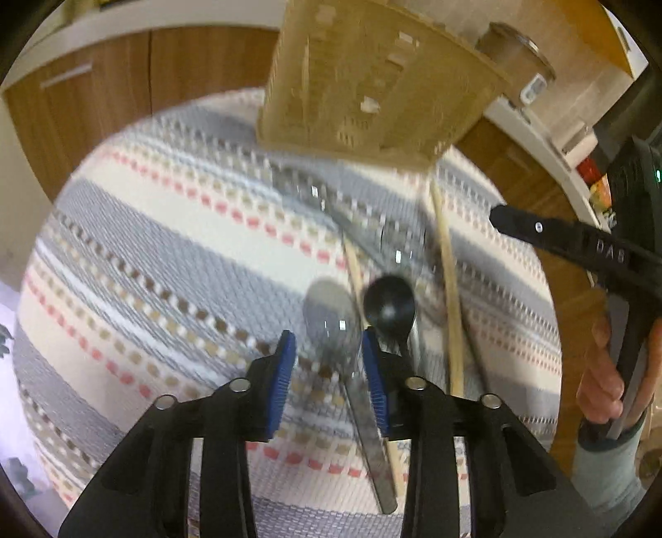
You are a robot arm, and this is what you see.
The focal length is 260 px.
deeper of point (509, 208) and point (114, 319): Point (509, 208).
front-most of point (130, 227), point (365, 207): Point (130, 227).
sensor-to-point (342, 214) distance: 19 cm.
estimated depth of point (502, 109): 33 cm.
